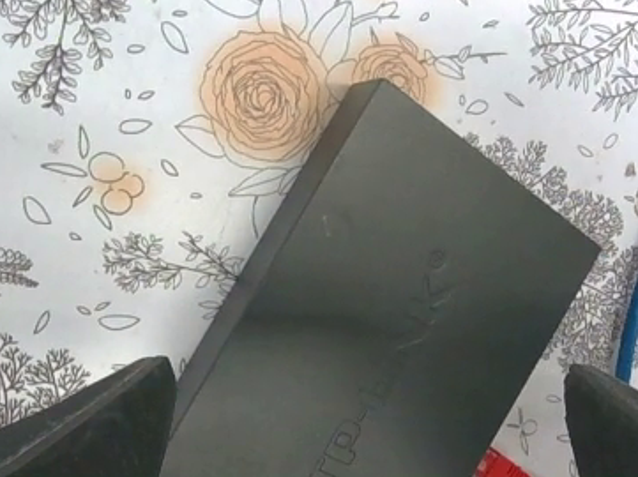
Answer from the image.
Tell me how far into the scene the point at (511, 347) sits, measured from the camera. Measure in centimeters. Tell me briefly.

Around 22.6 cm.

Depth estimate for the point at (294, 204), please. Measure in centimeters. Tell me briefly.

It's about 20.8 cm away.

How far away does the point at (297, 304) sit from the point where this was shot? Measure in centimeters. Tell me briefly.

Around 20.1 cm.

Report the depth value at the point at (481, 205). Measure in centimeters. Tell me briefly.

Estimated at 21.6 cm.

Distance, the point at (456, 394) to the point at (481, 205)? Measure in centimeters. Tell me briefly.

approx 6.2 cm

Is the camera more than 10 cm away from the point at (456, 394)?

Yes

Estimate how far from the lens the point at (4, 315) is. Measure in centimeters. Tell me briefly.

The depth is 20.1 cm.

Need depth of the point at (405, 433) from the camera. Measure in centimeters. Tell me briefly.

21.7 cm, roughly.

